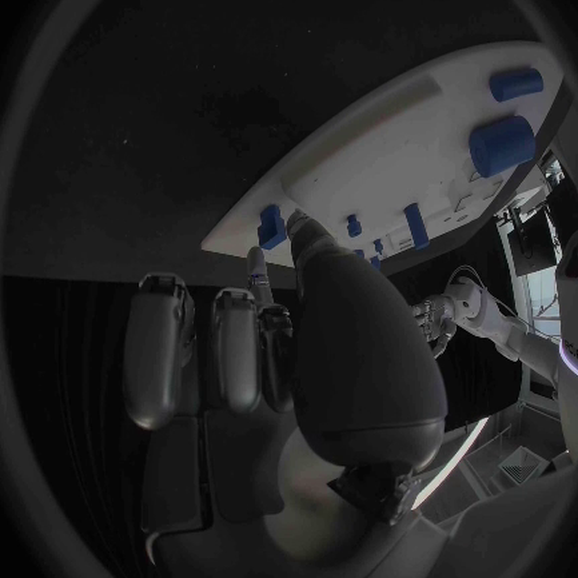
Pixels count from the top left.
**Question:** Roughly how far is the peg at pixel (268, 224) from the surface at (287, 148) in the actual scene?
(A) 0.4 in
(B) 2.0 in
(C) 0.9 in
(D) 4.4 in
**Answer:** (B)

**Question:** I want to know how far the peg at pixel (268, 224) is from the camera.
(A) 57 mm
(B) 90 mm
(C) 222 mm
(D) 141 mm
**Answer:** (D)

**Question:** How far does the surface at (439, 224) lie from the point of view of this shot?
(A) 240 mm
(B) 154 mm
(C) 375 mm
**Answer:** (A)

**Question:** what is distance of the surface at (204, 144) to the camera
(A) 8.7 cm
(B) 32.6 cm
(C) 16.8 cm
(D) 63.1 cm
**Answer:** (A)

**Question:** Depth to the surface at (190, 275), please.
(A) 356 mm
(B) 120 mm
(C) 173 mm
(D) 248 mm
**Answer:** (D)

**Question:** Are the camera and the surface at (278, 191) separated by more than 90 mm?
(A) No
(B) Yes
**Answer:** (B)

